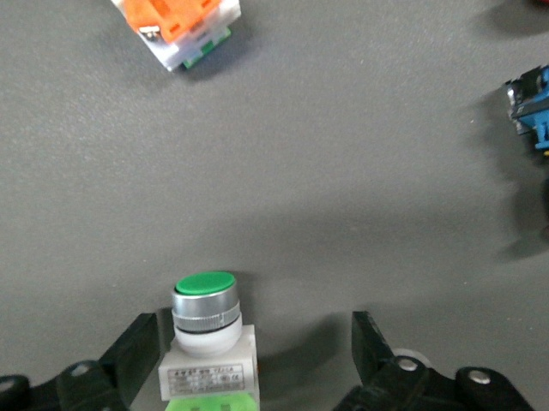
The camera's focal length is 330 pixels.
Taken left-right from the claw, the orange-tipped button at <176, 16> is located 25 mm to the left.
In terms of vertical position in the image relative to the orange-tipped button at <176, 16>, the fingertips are further down.
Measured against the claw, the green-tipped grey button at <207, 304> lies left.
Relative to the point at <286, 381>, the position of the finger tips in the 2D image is higher.
